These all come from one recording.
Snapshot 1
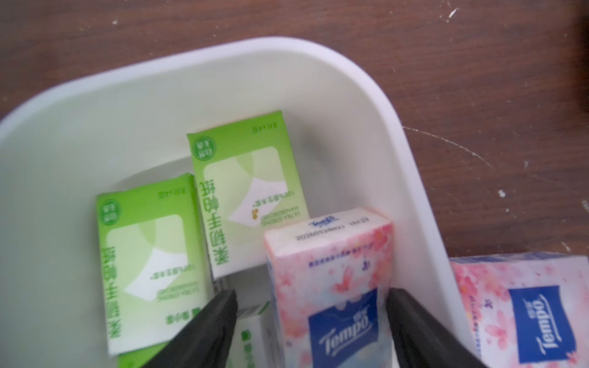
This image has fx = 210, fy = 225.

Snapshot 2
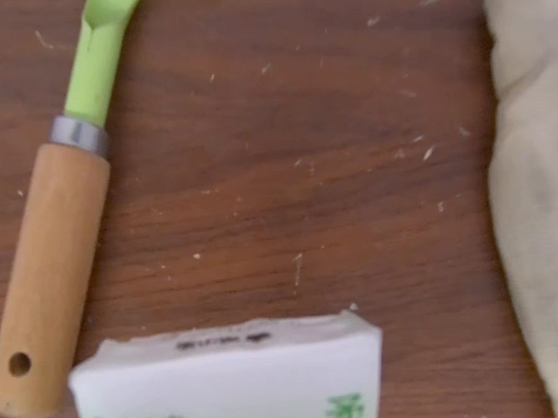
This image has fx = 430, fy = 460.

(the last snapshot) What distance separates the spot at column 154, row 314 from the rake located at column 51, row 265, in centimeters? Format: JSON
{"value_cm": 4}

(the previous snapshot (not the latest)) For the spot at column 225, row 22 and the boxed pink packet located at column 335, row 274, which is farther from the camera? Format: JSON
{"value": "spot at column 225, row 22"}

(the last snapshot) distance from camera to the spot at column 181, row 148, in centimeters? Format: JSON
{"value_cm": 15}

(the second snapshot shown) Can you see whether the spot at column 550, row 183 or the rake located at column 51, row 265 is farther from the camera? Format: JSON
{"value": "spot at column 550, row 183"}

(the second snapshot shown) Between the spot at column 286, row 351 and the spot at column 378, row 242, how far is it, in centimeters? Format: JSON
{"value_cm": 10}

